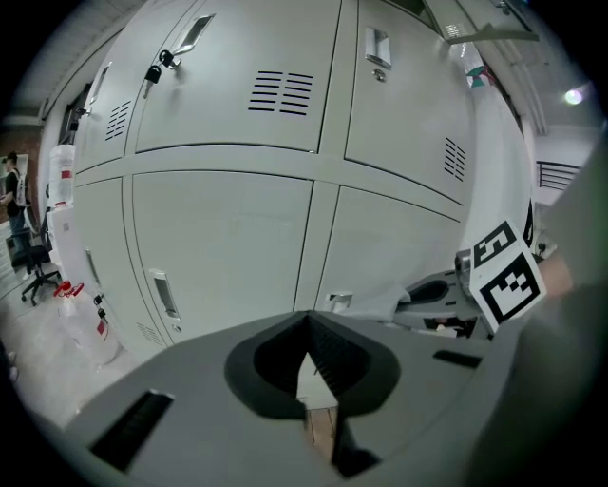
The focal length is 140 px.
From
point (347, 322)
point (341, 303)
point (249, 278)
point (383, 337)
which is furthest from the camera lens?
point (341, 303)

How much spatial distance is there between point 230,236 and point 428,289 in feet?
0.926

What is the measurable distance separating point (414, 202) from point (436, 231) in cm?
7.9

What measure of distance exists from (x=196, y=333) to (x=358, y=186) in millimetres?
360

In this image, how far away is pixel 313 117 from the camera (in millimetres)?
131

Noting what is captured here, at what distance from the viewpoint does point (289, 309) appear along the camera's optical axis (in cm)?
20.0

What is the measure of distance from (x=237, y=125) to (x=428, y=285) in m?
0.325

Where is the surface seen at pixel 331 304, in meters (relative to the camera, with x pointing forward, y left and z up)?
(0.205, -0.039, -0.094)

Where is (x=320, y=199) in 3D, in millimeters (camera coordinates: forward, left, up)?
(160, -18, 50)

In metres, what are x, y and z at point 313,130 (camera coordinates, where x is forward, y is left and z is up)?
(0.135, -0.009, 0.125)

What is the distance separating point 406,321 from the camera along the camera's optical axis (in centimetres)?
15.0

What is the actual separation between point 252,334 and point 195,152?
0.635 ft

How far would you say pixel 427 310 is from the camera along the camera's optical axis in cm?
13.0

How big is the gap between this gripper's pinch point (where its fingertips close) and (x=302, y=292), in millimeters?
86

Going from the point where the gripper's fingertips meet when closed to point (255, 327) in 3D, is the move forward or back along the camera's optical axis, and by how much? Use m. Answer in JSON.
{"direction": "back", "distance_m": 0.039}

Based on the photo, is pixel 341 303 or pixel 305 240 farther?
pixel 341 303

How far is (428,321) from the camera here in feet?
0.406

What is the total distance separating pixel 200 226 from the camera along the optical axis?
6.02 inches

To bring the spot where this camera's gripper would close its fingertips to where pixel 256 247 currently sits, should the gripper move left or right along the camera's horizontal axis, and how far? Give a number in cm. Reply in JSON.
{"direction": "left", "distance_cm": 6.8}

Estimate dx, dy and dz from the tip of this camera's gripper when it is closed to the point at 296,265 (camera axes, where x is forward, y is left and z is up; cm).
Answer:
(7.1, 1.9, 2.4)

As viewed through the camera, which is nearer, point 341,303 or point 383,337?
point 383,337

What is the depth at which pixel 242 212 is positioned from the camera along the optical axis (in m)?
0.154

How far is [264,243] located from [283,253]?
26 millimetres

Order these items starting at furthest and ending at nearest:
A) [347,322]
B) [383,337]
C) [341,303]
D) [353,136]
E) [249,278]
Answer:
[341,303]
[249,278]
[353,136]
[347,322]
[383,337]

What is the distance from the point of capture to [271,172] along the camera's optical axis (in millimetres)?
145

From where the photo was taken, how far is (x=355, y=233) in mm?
176

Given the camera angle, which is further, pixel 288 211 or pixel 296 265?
pixel 296 265
